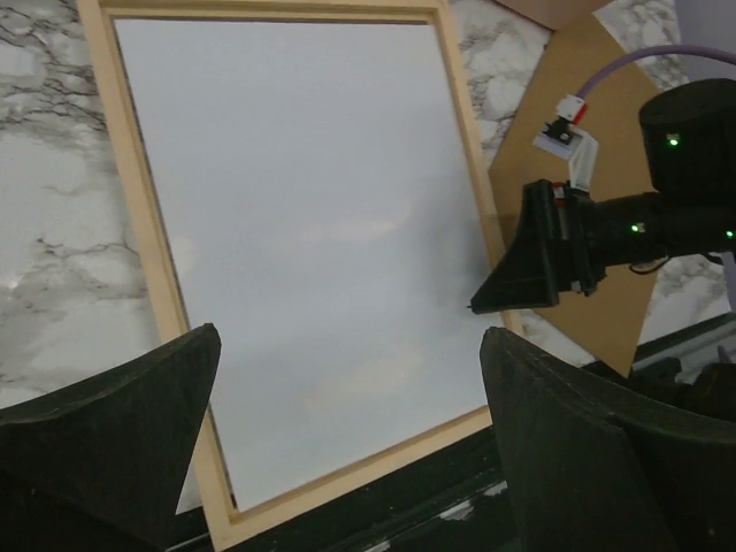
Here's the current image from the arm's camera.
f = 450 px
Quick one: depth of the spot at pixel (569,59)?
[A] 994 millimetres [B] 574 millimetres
[B] 574 millimetres
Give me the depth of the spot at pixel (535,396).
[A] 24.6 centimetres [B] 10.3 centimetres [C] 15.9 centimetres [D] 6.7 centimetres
[B] 10.3 centimetres
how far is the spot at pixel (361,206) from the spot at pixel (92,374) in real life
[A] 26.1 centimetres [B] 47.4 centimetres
[A] 26.1 centimetres
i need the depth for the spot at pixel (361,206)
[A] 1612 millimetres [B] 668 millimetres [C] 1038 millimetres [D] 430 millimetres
[D] 430 millimetres
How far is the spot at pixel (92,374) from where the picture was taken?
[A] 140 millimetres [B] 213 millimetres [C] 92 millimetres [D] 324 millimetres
[D] 324 millimetres
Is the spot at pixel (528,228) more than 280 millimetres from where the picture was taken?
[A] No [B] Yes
[B] Yes
